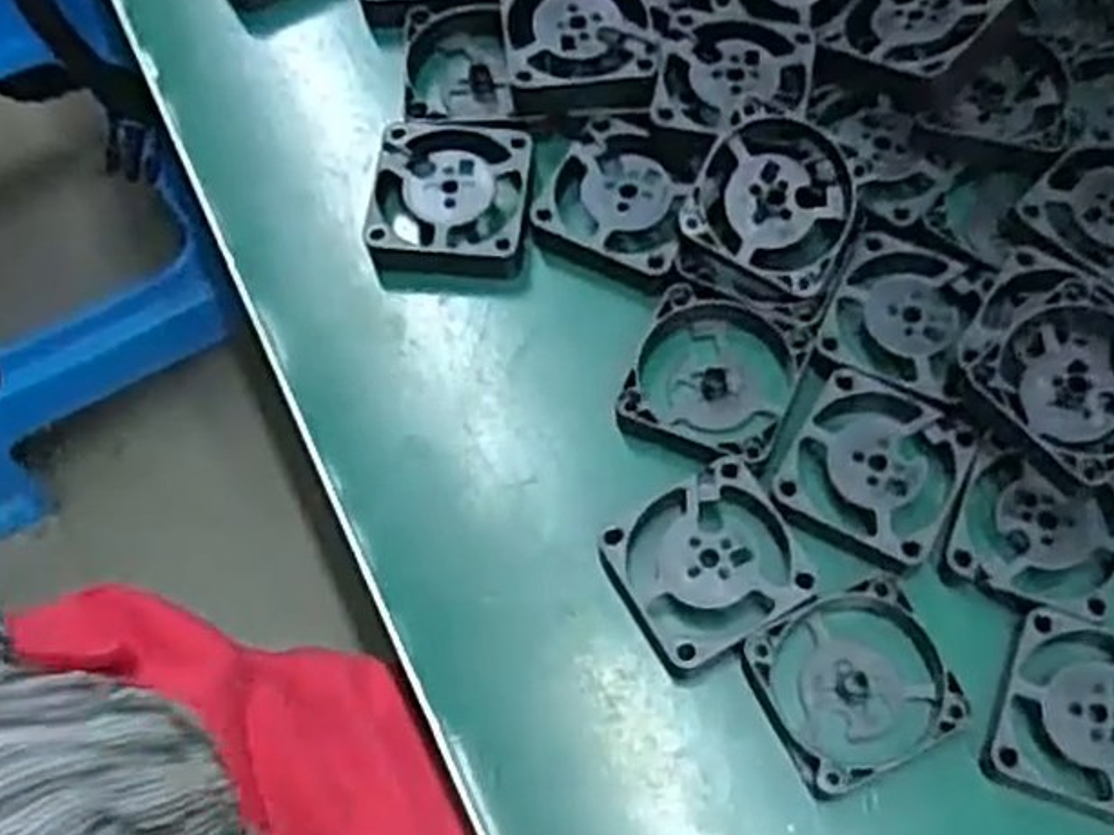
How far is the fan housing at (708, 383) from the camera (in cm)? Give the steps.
Edge pixels: (636, 354), (791, 406)
Physical size ~ 4.1 cm
Size in the image = sqrt((791 - 636)**2 + (406 - 354)**2) = 163 px
Focal length ~ 1200 px
Depth = focal length * physical size / size in the image = 1200 * 4.1 / 163 = 30.2 cm
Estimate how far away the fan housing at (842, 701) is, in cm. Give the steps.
Edge pixels: (807, 604), (902, 767)
Physical size ~ 4.3 cm
Size in the image = sqrt((902 - 807)**2 + (767 - 604)**2) = 189 px
Depth = focal length * physical size / size in the image = 1200 * 4.3 / 189 = 27.3 cm
